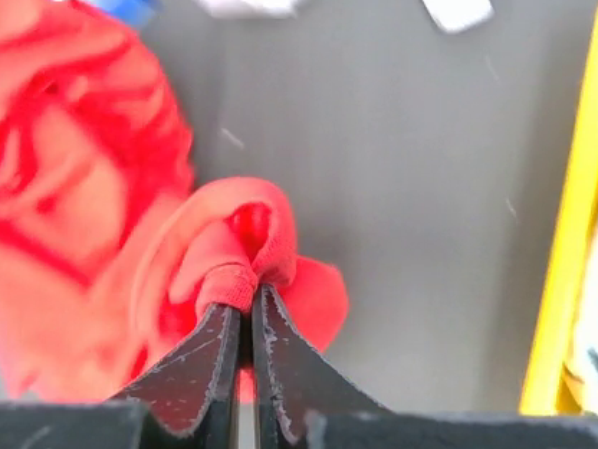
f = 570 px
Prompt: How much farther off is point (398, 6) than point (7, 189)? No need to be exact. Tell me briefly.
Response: Depth-wise, point (398, 6) exceeds point (7, 189) by 0.08 meters.

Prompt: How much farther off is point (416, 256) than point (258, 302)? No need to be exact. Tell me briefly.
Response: Depth-wise, point (416, 256) exceeds point (258, 302) by 0.22 meters.

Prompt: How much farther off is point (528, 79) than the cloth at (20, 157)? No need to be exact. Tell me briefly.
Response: Depth-wise, point (528, 79) exceeds the cloth at (20, 157) by 0.05 meters.

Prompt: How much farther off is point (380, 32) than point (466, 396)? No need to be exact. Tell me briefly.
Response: Depth-wise, point (380, 32) exceeds point (466, 396) by 0.05 meters.

